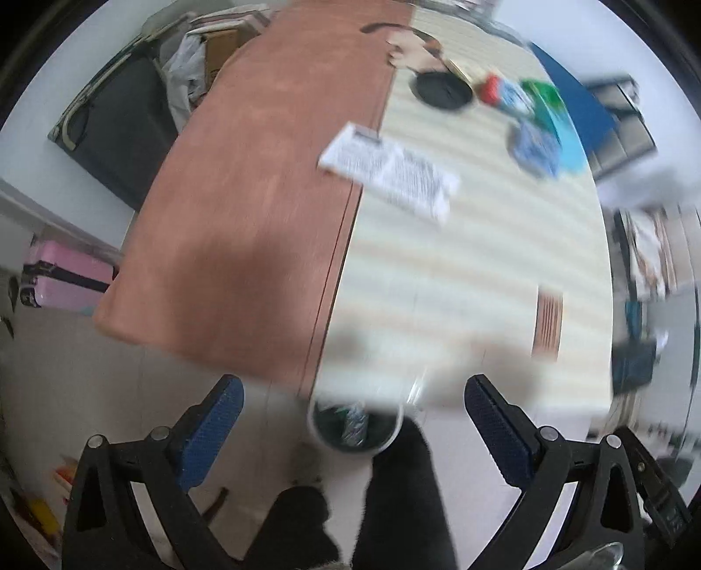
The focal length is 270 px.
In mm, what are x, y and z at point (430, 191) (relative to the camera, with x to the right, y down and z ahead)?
(93, -130, 299)

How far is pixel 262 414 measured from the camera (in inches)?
34.65

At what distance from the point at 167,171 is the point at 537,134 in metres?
0.588

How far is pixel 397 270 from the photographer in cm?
27.2

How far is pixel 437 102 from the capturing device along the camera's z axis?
339mm

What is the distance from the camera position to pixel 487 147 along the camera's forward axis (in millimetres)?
336

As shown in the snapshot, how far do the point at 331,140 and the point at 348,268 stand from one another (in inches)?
6.99

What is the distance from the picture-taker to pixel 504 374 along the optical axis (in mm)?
261

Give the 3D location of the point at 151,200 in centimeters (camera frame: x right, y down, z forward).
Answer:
(-26.5, -12.9, 26.0)

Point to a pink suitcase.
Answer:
[65,276]

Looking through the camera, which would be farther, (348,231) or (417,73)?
(417,73)

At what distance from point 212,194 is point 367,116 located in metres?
0.237

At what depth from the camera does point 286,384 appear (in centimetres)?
23.9

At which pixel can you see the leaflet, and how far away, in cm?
(389, 171), 29.9 cm

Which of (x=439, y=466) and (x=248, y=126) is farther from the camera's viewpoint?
(x=439, y=466)

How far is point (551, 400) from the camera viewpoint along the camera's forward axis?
26.2 cm

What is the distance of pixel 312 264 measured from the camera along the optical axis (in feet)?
0.868

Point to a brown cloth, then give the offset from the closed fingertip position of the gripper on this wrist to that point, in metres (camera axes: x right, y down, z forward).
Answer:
[246,197], offset (-0.123, -0.150, 0.143)

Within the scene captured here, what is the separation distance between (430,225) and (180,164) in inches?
13.33

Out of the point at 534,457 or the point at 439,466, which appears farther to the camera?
the point at 439,466
